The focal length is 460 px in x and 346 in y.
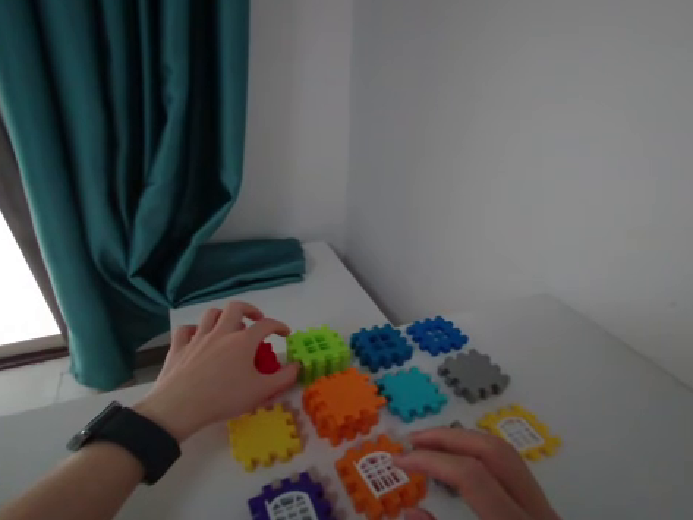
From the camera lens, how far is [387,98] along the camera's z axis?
100.6cm

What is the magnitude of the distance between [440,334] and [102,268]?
70.6cm

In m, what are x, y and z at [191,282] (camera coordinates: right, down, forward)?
(-0.345, 0.061, 1.026)

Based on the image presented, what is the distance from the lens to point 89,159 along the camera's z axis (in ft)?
2.29

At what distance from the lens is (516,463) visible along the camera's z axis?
283 millimetres

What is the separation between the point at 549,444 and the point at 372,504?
6.44 inches

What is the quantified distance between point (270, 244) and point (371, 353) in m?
0.72

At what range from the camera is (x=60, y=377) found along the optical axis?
4.495 ft

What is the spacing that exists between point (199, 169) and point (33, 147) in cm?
30.9

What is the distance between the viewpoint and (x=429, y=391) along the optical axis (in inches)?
18.41

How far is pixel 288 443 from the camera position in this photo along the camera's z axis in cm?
41.4

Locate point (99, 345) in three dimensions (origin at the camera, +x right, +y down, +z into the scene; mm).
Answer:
(-559, 247, 1070)

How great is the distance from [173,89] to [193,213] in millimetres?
440

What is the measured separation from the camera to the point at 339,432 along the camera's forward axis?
0.43 metres

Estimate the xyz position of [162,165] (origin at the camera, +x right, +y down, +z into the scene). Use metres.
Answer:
(-0.311, -0.210, 0.730)

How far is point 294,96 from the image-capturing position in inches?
36.82

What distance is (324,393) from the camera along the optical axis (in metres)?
0.42

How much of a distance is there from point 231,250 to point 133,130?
0.50 metres
